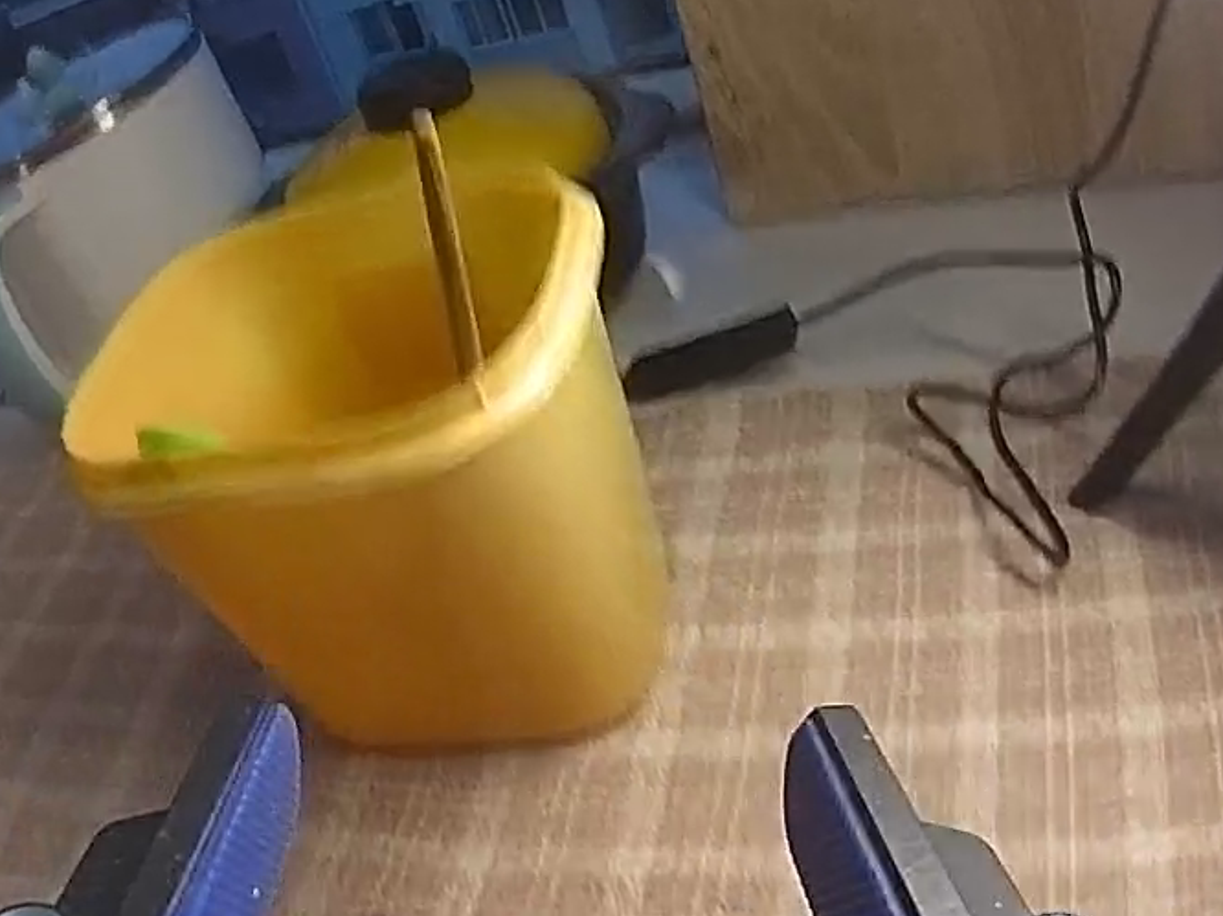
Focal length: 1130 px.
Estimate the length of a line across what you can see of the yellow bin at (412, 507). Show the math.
Physical span: about 17.4 cm
Edges: (307, 204), (411, 752)
Span in the image = sqrt((411 - 307)^2 + (752 - 204)^2) = 558 px
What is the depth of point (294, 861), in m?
0.334
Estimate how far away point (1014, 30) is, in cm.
43.0
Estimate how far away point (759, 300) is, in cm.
47.8
